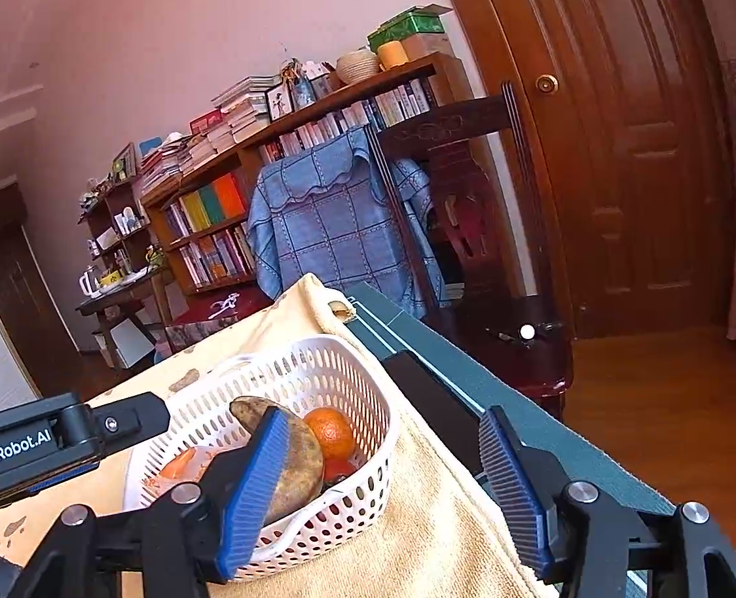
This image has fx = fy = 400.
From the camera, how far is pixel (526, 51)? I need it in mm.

~1020 mm.

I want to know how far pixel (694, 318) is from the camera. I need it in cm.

~109.7 cm.

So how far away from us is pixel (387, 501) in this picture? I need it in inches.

~8.5 in.

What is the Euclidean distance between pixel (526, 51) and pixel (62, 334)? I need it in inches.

~219.6 in.

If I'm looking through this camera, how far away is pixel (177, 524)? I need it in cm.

~6.6 cm.

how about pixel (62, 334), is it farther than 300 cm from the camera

Yes.

